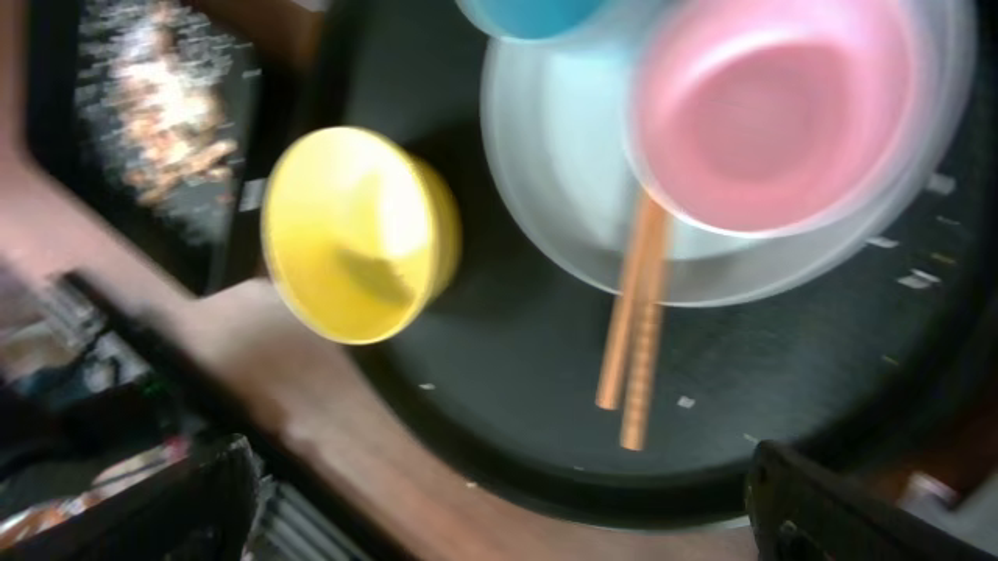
Question: If a box is put right beside the light-blue cup at (566,24) on its left-hand side in the picture, is it horizontally closer to the pink cup at (777,94) than the light-blue cup at (566,24) is?
Answer: no

Question: A person stands opposite the camera, facing it. Is 'reach left from the pink cup at (777,94)' the right advice for getting the light-blue cup at (566,24)?
Answer: no

